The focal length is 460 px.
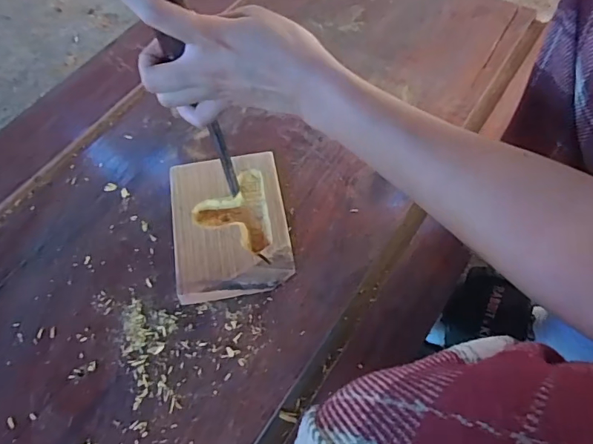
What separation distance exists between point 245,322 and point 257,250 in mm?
68

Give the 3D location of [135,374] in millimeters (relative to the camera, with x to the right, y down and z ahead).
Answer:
(-136, 129, 387)

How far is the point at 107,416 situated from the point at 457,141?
0.338m

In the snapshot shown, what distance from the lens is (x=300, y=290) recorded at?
0.419 meters

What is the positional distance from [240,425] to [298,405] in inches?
2.01

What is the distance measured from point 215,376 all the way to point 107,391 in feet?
0.297

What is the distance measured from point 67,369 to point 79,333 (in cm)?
3.1

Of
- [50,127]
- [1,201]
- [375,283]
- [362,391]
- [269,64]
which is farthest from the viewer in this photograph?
[50,127]

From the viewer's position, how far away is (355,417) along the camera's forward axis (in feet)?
0.363

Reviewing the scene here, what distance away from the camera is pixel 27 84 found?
0.842m

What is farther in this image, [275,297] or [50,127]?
[50,127]

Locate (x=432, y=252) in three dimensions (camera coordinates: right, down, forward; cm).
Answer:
(12.9, 2.9, 43.5)

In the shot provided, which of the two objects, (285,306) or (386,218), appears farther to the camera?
(386,218)

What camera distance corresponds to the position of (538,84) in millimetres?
326

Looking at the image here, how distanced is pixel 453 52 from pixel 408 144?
0.359 m

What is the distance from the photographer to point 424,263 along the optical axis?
1.410 ft

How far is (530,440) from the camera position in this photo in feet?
0.275

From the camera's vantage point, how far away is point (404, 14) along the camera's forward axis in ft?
2.010

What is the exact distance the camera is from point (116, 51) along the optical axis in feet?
1.969

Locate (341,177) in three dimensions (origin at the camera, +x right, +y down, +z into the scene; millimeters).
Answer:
(47, -47, 481)

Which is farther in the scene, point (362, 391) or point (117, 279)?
point (117, 279)

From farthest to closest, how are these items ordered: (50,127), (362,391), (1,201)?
(50,127) > (1,201) > (362,391)

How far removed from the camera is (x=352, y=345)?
390 mm
